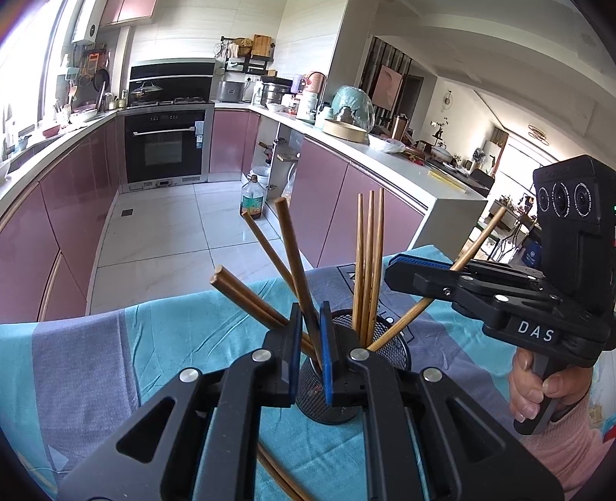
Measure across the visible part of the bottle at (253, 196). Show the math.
Physical size ~ 17.9 cm
Endpoints: (241, 195), (265, 198)
Apparent size = sqrt((265 - 241)**2 + (198 - 195)**2) = 24 px
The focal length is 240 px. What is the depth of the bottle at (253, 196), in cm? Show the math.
Depth = focal length * physical size / apparent size = 240 * 17.9 / 24 = 179.0 cm
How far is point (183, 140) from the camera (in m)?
1.722
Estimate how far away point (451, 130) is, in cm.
393.3
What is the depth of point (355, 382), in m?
0.071
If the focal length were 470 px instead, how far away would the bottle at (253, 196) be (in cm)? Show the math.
Depth = focal length * physical size / apparent size = 470 * 17.9 / 24 = 350.5 cm
